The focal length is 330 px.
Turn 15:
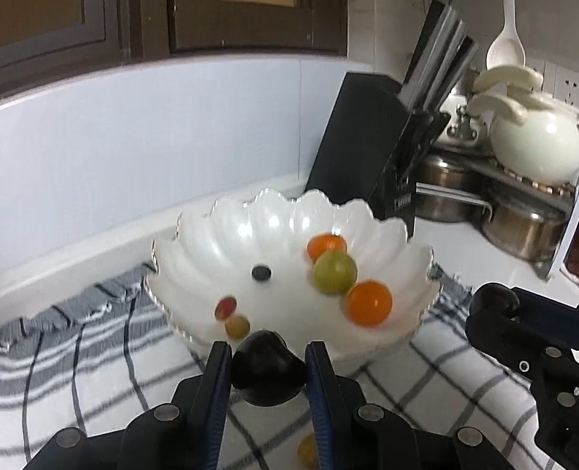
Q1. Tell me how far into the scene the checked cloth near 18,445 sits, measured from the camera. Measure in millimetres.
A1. 169

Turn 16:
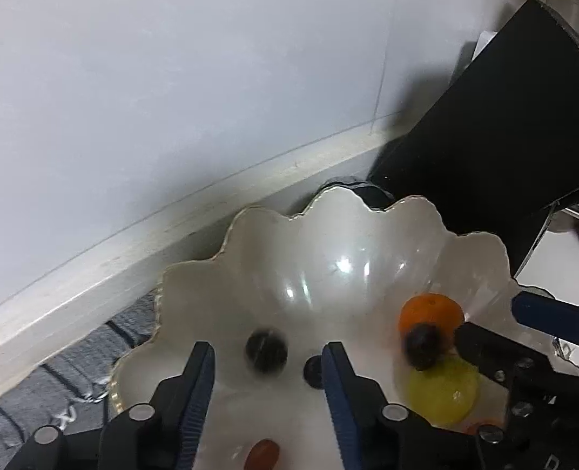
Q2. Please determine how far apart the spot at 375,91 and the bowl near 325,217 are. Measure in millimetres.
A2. 142

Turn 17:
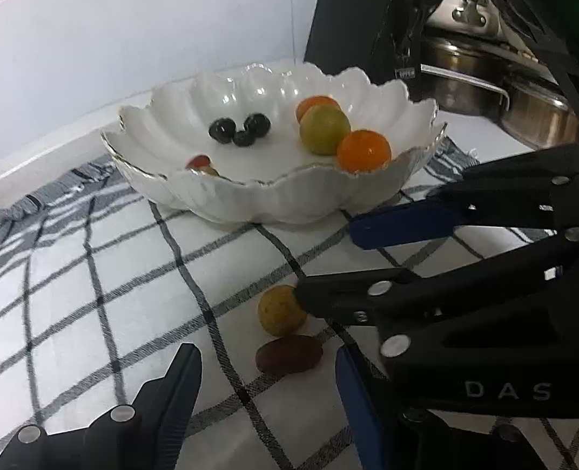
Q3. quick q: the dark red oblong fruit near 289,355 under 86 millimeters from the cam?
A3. no

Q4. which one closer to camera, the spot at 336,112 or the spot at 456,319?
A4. spot at 456,319

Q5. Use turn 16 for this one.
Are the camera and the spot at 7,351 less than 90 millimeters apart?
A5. no

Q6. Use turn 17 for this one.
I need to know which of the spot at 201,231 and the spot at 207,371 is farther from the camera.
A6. spot at 201,231

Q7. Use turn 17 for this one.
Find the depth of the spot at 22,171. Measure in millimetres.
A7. 289

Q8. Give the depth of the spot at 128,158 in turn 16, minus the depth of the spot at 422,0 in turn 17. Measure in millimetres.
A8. -97

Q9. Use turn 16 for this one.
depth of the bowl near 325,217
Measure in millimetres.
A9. 222

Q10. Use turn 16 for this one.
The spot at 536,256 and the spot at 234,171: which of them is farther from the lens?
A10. spot at 536,256

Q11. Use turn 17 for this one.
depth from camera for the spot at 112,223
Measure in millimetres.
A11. 251

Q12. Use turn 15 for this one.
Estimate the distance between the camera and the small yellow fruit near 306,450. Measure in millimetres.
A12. 195

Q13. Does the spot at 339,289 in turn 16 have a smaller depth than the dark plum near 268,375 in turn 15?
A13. no

